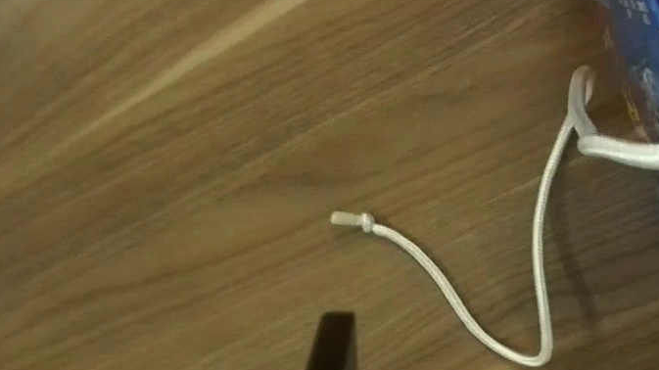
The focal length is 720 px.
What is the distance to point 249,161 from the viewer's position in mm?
465

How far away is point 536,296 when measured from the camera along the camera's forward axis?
17.72 inches

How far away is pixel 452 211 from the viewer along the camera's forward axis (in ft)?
1.460

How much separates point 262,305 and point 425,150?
15.9 centimetres

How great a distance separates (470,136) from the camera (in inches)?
16.84

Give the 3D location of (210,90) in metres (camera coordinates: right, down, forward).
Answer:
(-0.071, -0.057, 0.456)

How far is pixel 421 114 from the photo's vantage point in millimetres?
430

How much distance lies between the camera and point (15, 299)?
540mm

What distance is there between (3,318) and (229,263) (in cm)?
18.4

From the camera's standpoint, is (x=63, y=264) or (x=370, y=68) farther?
(x=63, y=264)

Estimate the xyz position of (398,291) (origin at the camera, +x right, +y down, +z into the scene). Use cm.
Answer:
(4.6, 7.1, 47.1)

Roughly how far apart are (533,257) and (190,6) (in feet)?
0.833

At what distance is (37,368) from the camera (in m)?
0.557

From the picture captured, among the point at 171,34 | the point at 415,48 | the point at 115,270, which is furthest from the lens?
the point at 115,270

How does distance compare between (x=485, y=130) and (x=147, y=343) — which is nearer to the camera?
(x=485, y=130)

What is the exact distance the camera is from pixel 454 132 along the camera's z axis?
42.9 cm

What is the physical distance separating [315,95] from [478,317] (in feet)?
0.584
